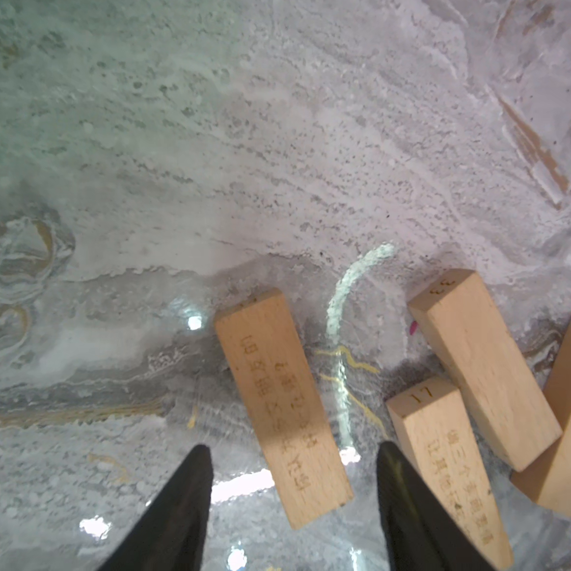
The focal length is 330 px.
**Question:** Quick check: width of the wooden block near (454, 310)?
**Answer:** I'd estimate 2.6 cm.

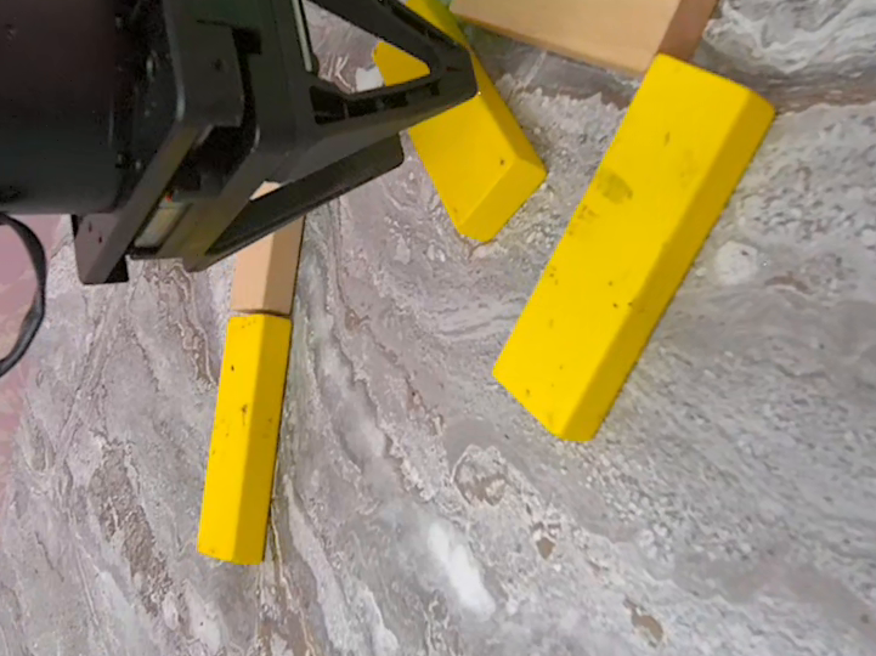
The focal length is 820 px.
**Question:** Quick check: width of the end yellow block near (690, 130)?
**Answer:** I'd estimate 3.1 cm.

